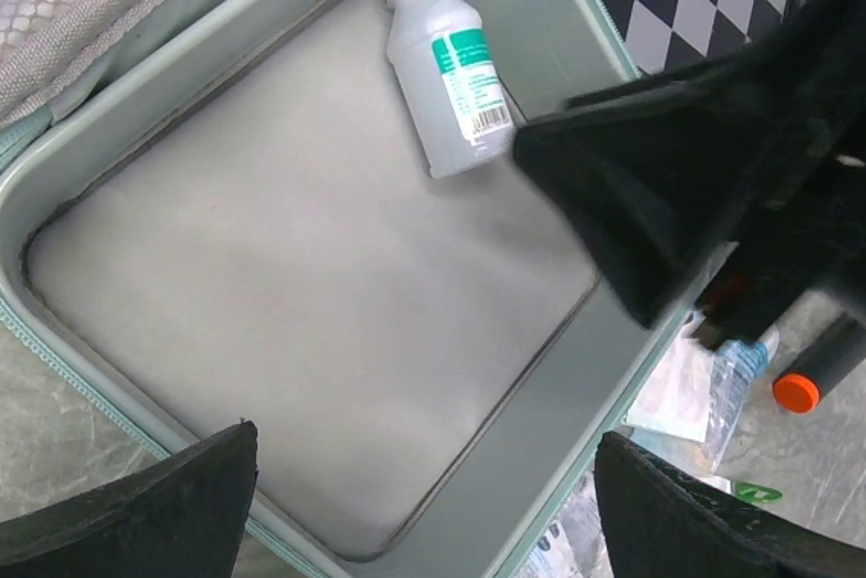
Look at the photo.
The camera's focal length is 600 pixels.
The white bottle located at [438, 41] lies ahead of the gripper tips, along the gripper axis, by 20.3 cm.
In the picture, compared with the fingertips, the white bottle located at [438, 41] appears higher.
